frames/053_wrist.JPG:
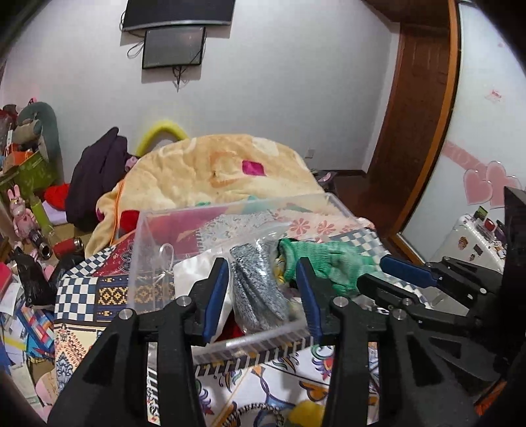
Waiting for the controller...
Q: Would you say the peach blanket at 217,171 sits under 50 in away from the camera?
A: yes
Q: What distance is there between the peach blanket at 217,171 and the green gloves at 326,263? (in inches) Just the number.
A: 22.3
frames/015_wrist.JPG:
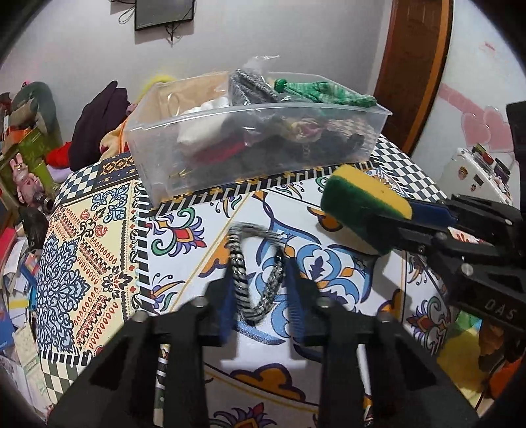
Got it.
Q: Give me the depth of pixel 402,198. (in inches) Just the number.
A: 4.5
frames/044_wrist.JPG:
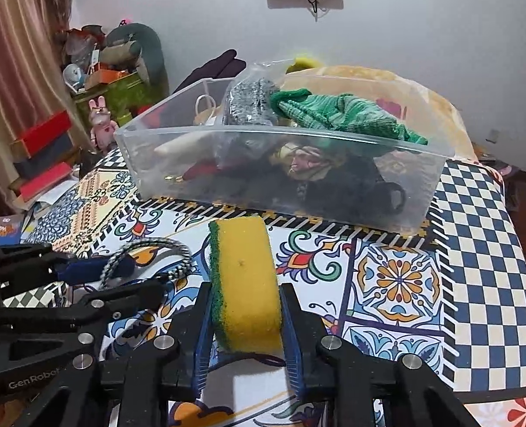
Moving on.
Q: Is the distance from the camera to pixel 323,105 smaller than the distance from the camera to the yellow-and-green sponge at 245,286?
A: no
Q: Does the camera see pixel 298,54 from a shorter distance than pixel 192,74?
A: no
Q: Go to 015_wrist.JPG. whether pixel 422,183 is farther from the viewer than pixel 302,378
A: yes
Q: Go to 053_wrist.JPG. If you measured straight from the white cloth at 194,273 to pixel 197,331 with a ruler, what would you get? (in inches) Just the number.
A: 5.2
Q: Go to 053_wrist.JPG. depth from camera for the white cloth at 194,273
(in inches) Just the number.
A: 7.5
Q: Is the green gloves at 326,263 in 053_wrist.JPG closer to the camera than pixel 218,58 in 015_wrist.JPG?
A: yes
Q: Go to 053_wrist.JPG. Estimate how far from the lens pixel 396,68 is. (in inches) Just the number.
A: 55.8
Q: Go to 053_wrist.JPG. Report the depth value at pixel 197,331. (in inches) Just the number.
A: 2.6
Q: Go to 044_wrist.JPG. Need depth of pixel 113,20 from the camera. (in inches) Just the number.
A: 53.9
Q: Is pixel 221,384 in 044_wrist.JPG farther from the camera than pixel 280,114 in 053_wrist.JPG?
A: no
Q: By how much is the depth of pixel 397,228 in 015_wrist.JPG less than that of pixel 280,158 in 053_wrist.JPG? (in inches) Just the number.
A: 27.6
